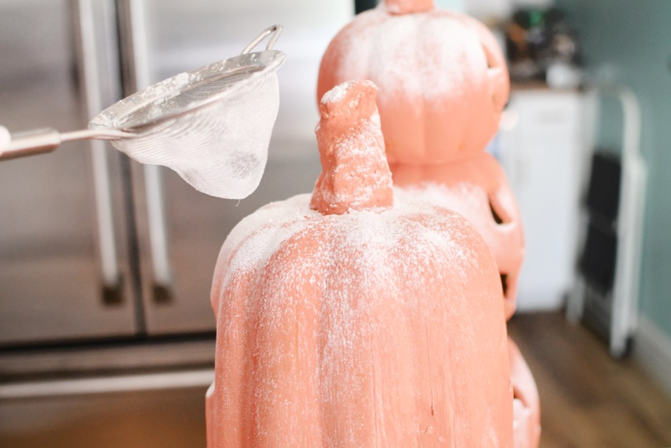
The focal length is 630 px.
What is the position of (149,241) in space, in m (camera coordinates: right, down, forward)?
(-0.49, 0.05, 1.64)

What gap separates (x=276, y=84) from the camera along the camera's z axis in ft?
1.70

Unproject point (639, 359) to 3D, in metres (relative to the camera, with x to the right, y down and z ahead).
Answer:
(1.18, 0.53, 2.44)

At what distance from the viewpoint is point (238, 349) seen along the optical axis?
1.67 ft

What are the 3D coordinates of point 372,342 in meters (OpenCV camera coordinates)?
(0.03, 0.09, 0.47)

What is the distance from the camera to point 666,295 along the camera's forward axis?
2318mm

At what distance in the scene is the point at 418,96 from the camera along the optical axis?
2.17 feet

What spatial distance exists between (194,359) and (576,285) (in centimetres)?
187

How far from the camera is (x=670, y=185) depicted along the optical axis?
2.30 meters

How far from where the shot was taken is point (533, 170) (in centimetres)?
279

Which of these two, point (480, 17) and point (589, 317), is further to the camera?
point (480, 17)

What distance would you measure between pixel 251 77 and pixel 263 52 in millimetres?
77

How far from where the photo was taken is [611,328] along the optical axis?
2.56 meters

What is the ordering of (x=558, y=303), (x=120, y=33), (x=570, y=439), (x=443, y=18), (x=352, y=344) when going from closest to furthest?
1. (x=352, y=344)
2. (x=443, y=18)
3. (x=120, y=33)
4. (x=570, y=439)
5. (x=558, y=303)

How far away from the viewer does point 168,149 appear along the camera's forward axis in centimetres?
47

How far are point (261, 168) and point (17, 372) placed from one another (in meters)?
1.46

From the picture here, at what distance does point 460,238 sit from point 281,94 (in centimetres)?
117

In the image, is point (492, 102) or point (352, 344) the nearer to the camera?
point (352, 344)

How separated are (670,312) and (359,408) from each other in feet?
7.18

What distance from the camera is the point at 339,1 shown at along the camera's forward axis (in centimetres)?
159

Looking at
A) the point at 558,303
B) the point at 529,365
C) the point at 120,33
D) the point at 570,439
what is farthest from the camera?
the point at 558,303

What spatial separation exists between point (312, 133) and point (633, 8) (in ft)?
5.57

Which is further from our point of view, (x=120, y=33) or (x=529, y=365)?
(x=529, y=365)
